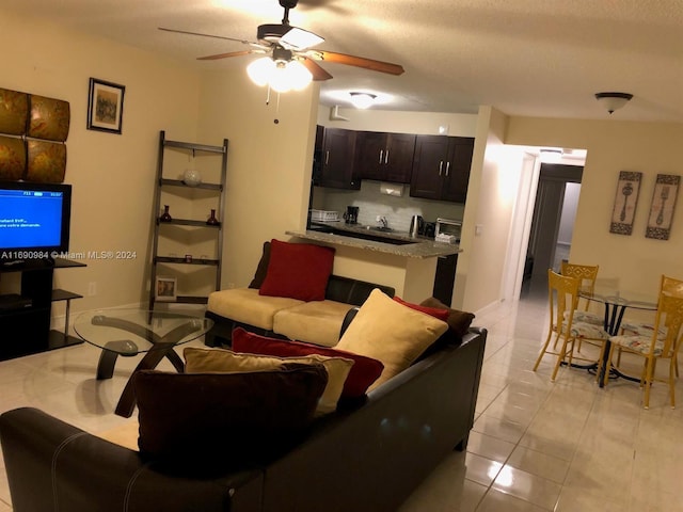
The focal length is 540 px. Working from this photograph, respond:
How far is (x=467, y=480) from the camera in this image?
2697 millimetres

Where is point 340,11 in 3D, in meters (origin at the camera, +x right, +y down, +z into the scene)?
(0.00, -1.35, 2.95)

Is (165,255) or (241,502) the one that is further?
(165,255)

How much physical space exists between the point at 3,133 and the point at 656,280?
5.77 meters

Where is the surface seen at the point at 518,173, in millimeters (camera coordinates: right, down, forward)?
(2223, -1041, 6742)

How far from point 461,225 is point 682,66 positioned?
3013 millimetres

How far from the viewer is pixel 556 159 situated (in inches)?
277

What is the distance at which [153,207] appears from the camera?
511 centimetres

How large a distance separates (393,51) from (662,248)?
3.44m

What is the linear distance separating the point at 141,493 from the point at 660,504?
2.58 metres

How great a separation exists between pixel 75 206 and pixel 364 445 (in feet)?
11.9

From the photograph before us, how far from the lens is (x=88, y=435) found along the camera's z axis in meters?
1.45

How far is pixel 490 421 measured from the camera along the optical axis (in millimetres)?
3422

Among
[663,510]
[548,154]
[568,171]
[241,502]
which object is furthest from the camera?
[568,171]

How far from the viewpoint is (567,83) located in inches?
158

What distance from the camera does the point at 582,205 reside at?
5582 millimetres

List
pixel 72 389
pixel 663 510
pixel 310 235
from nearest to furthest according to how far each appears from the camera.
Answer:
pixel 663 510
pixel 72 389
pixel 310 235

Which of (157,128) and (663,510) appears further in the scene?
(157,128)

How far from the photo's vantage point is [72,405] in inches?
120

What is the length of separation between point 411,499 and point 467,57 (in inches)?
109

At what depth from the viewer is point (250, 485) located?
129 centimetres

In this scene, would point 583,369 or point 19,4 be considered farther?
point 583,369

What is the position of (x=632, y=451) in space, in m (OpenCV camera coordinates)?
(1.74, 1.17, 3.20)
